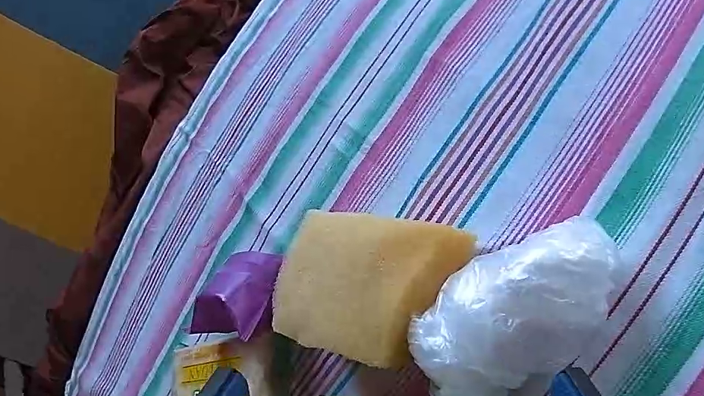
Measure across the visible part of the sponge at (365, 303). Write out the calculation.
Real size ≈ 5.4 cm
Edges: (348, 358), (392, 218)
Size in the image = sqrt((392 - 348)^2 + (358 - 218)^2) = 147 px
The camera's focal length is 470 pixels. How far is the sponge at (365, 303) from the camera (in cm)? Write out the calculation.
Distance = focal length * real size / size in the image = 470 * 5.4 / 147 = 17.3 cm
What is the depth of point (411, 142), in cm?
21.6
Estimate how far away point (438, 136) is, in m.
0.207
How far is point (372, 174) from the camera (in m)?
0.225
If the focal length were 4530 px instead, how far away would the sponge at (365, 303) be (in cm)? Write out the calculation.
Distance = focal length * real size / size in the image = 4530 * 5.4 / 147 = 166.4 cm
